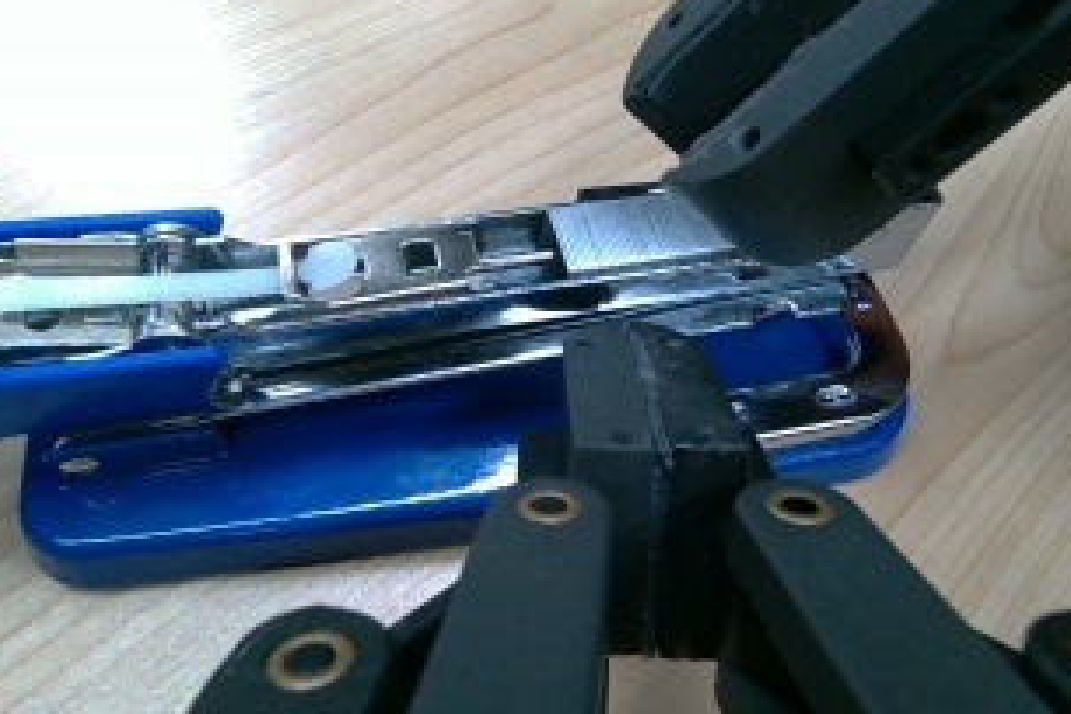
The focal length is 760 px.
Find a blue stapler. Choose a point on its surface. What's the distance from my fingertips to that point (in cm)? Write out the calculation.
Where the fingertips would meet: pixel (617, 391), depth ≈ 11.2 cm
Blue stapler: pixel (274, 397), depth ≈ 9.9 cm
Forward = object depth − fingertip depth = 9.9 − 11.2 = -1.3 cm
Right of the fingertips ≈ -4.6 cm
Down from the fingertips ≈ 0.1 cm
Distance = √(forward² + right² + down²) = √((-1.3)² + (-4.6)² + 0.1²) = 4.8 cm
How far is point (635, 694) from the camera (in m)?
0.102
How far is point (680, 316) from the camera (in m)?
0.106
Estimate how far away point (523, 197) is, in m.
0.155
